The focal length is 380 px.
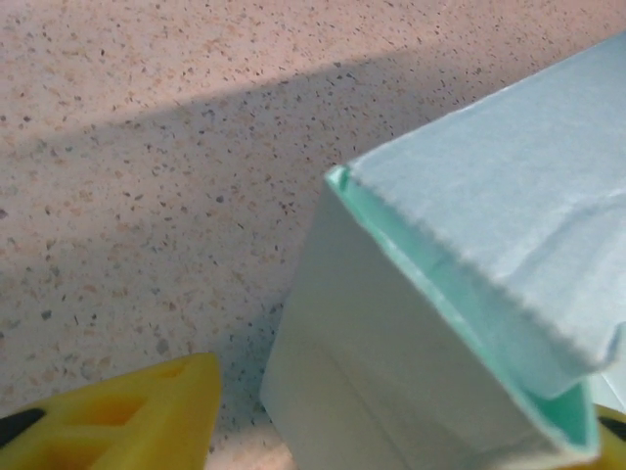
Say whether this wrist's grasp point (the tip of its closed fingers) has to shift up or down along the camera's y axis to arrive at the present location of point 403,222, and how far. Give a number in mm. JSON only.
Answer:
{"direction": "up", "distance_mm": 36}

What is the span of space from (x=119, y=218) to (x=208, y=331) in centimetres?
5.5

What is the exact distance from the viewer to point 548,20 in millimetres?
316

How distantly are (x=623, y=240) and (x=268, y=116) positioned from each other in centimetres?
15.6

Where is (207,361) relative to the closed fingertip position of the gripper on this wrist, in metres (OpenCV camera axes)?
(-0.026, -0.005, -0.005)

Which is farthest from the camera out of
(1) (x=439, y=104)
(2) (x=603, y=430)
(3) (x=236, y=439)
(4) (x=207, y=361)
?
(1) (x=439, y=104)

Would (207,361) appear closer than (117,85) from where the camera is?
Yes

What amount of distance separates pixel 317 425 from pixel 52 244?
11.1cm

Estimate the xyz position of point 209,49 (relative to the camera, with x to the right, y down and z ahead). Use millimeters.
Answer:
(-52, -92, 189)

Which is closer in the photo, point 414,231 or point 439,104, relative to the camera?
point 414,231

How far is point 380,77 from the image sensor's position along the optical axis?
22.3cm

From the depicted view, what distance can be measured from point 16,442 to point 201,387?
0.035 meters

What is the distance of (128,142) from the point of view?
0.158m

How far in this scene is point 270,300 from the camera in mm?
154

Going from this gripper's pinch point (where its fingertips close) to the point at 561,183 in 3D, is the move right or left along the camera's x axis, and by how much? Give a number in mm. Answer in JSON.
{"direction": "right", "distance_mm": 45}

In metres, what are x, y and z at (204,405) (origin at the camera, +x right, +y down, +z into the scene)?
(-0.025, 0.039, 0.087)

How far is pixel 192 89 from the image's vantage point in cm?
17.7

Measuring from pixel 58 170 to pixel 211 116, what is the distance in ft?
0.220

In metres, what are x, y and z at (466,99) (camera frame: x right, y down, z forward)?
(0.098, -0.086, 0.242)

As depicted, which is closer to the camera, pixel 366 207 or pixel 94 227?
pixel 366 207

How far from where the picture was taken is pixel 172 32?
0.186 m

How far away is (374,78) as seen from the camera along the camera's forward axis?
221 mm

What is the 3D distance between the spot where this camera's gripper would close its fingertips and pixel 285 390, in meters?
0.026

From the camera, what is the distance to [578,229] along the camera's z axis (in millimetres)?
62

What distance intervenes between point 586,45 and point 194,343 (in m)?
0.387

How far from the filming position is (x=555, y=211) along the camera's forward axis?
6.5cm

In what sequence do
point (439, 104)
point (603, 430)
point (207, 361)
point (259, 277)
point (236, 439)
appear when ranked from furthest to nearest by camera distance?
point (439, 104) > point (259, 277) > point (236, 439) > point (207, 361) > point (603, 430)
